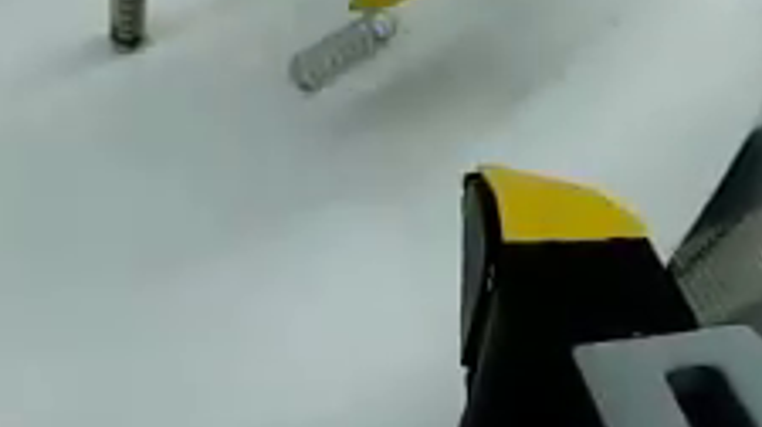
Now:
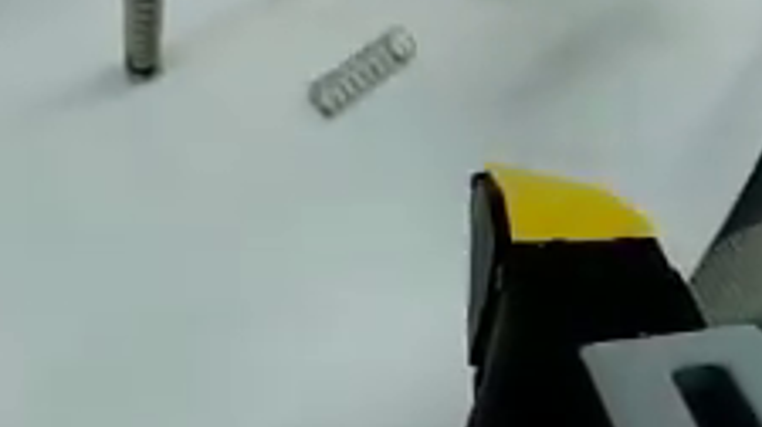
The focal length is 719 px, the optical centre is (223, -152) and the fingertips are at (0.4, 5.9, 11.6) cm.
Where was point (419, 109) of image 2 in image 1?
[399, 91]
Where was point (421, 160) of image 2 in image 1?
[402, 141]
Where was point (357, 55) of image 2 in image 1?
[337, 34]
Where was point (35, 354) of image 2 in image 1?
[22, 320]
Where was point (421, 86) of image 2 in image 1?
[401, 68]
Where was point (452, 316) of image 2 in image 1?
[445, 315]
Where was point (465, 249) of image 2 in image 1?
[458, 247]
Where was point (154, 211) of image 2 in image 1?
[136, 180]
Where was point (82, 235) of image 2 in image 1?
[67, 201]
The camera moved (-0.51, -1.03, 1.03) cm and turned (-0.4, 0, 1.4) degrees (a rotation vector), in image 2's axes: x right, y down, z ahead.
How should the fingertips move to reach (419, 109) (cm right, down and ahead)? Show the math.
Same point in image 1: (399, 91)
Lens distortion: too large to triangulate
Estimated depth ≈ 28.0 cm
Right of the camera ≈ 8.2 cm
Down from the camera ≈ 11.0 cm
Offset = (right, down, depth) - fingertips = (8.2, 11.0, 28.0) - (0.4, 5.9, 11.6) = (7.8, 5.1, 16.4) cm
Would the fingertips close on that exact spot? no
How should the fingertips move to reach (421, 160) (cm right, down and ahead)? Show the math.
Same point in image 1: (402, 141)
Lens distortion: too large to triangulate
Estimated depth ≈ 25.9 cm
Right of the camera ≈ 7.9 cm
Down from the camera ≈ 12.4 cm
Offset = (right, down, depth) - fingertips = (7.9, 12.4, 25.9) - (0.4, 5.9, 11.6) = (7.5, 6.5, 14.3) cm
Would the fingertips close on that exact spot? no
